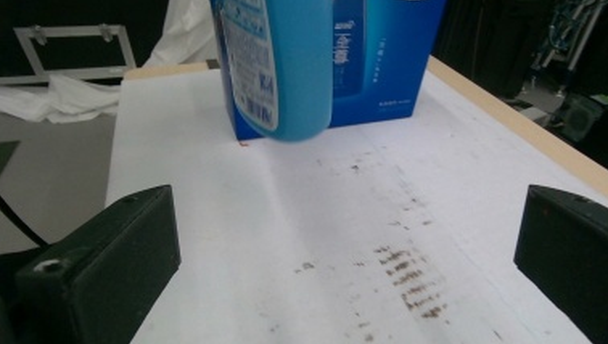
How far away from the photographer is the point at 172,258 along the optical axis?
0.090m

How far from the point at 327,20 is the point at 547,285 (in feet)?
0.510

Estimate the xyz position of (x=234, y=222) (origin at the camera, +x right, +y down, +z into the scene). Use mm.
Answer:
(-65, 47, 327)

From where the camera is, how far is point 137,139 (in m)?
0.428

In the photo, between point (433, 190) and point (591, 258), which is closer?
point (591, 258)

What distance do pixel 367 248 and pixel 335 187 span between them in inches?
3.30

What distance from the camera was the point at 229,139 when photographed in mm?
433

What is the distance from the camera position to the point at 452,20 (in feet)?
5.632

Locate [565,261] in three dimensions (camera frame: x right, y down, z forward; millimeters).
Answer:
(58, 20, 75)

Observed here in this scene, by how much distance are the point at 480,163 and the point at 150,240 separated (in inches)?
16.25

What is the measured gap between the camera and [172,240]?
90 mm

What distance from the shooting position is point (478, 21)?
171.5cm

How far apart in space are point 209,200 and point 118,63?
5.774 ft

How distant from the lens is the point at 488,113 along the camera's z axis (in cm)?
53.6

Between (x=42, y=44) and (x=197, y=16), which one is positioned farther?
(x=42, y=44)

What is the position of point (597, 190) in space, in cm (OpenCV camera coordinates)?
(33.3, 2.1, 38.3)

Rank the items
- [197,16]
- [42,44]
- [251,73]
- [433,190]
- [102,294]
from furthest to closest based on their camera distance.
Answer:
[42,44]
[197,16]
[433,190]
[251,73]
[102,294]

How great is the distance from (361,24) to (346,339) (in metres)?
0.312

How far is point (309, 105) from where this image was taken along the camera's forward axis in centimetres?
20.6

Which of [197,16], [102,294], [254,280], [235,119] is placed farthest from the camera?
[197,16]

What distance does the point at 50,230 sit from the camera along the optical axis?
1179 mm

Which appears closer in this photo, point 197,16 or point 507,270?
point 507,270

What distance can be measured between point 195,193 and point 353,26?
24.4 cm
